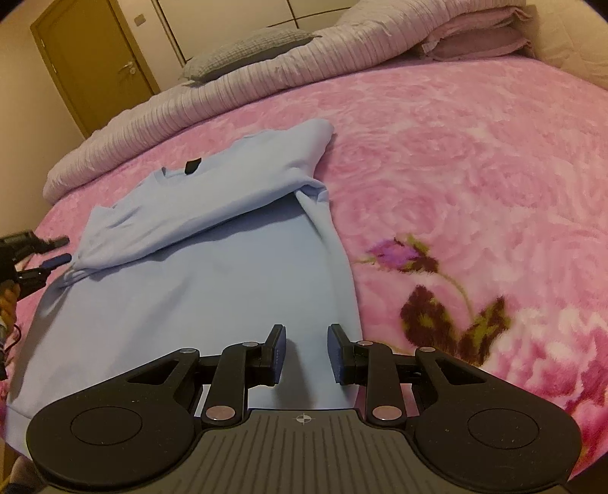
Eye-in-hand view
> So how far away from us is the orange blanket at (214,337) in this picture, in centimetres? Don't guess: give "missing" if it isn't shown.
missing
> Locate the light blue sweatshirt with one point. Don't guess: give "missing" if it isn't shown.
(198,304)
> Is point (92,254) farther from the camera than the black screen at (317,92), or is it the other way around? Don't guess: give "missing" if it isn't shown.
missing
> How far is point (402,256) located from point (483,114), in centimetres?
roughly 32.0 cm
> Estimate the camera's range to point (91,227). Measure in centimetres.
roughly 40.3 cm
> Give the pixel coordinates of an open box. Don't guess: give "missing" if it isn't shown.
missing
